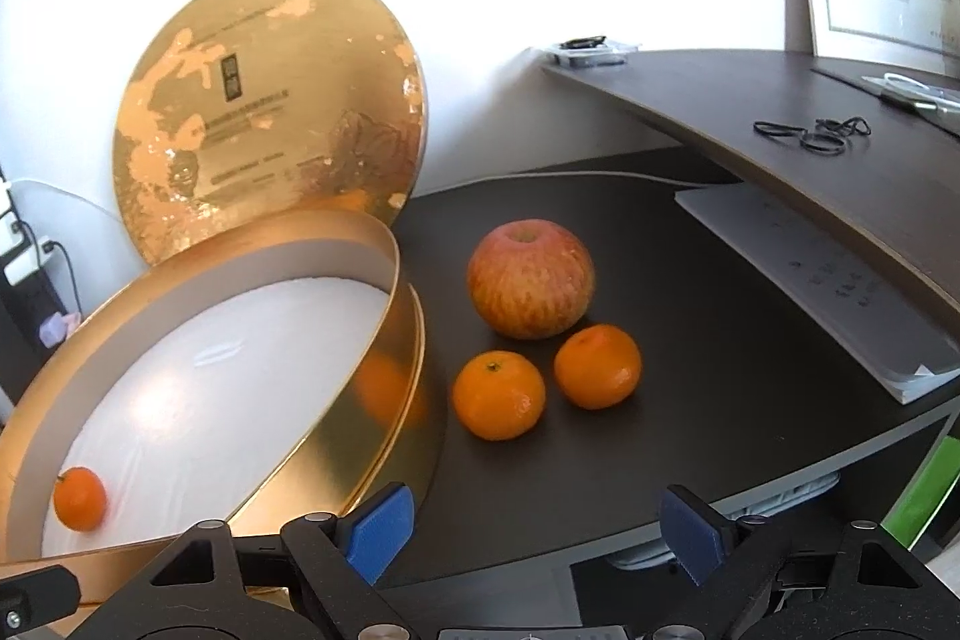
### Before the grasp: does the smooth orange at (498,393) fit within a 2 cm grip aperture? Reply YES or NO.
NO

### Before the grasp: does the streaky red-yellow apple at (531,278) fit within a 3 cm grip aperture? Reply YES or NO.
NO

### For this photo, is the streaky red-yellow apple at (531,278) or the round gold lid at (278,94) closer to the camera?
the streaky red-yellow apple

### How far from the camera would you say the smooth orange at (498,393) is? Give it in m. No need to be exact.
0.25 m

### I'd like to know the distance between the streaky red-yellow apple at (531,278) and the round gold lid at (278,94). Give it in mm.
329 mm

